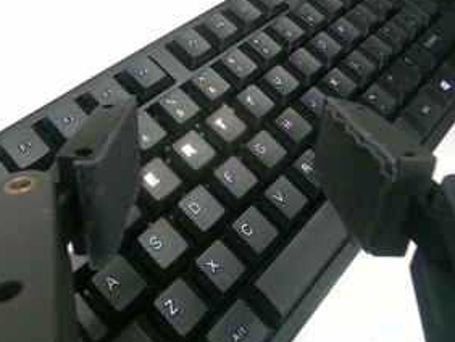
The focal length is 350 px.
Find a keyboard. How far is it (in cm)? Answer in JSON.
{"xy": [321, 62], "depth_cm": 17.6}
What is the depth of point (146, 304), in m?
0.115
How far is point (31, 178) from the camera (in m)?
0.078
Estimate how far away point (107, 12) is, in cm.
19.4
